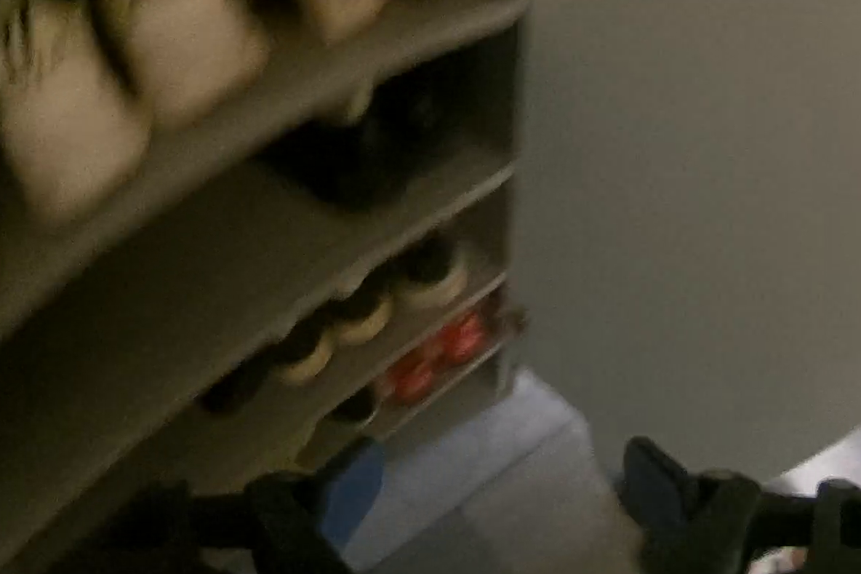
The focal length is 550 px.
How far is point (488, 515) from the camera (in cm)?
83.0
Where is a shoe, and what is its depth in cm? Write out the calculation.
Pixel: (433, 268)
Opposite edges: (399, 295), (463, 254)
Apparent size = sqrt((463 - 399)**2 + (295 - 254)**2) = 76 px
Real size ~ 8.3 cm
Depth = focal length * real size / apparent size = 550 * 8.3 / 76 = 60.1 cm
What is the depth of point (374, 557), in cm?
77.8
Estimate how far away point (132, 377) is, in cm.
35.1
